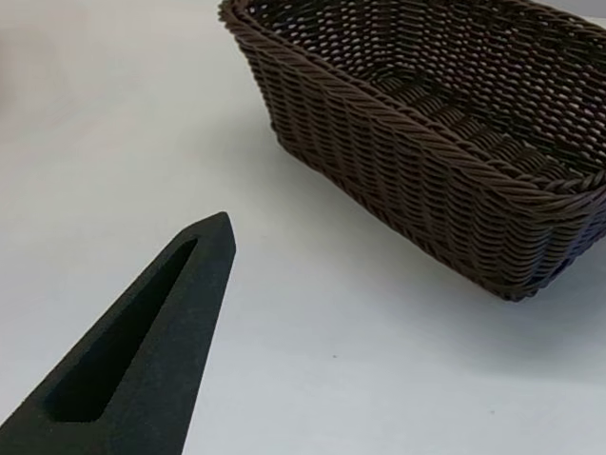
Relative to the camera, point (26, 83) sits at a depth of 56.9 cm.
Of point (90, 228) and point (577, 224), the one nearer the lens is point (577, 224).
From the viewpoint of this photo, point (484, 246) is 32.0 cm away.
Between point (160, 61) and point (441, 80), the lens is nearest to point (441, 80).
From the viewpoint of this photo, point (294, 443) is 28.6 cm away.
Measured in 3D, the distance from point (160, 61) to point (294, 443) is 41.4 cm.
